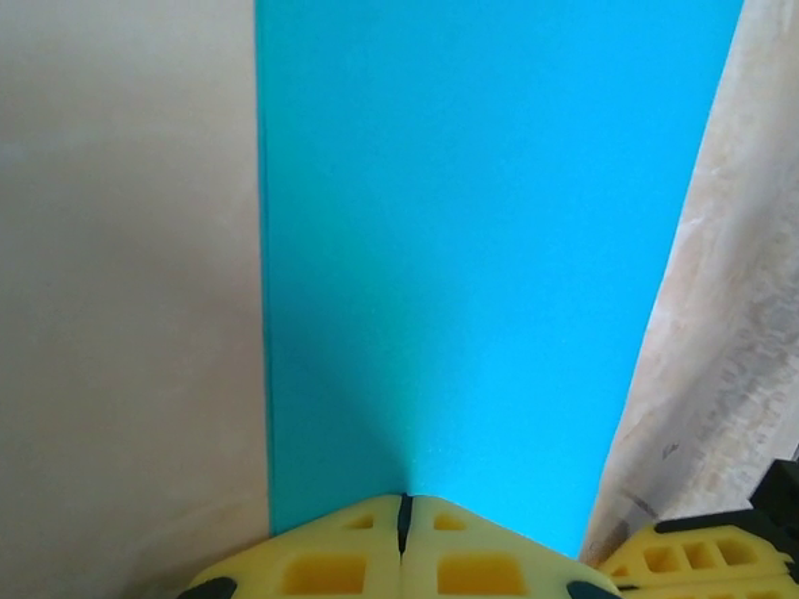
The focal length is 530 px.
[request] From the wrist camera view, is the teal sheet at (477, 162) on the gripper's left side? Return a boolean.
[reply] False
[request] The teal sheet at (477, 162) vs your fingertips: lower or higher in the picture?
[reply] Higher.
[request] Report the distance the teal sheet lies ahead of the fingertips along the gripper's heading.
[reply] 6 millimetres.
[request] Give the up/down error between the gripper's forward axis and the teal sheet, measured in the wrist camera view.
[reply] Up 60 millimetres.
